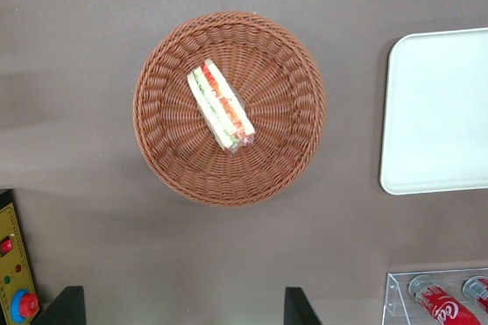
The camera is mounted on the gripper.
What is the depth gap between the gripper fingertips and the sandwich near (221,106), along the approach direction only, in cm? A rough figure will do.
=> 33
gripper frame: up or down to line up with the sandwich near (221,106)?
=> up
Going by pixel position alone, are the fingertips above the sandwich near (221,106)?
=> no
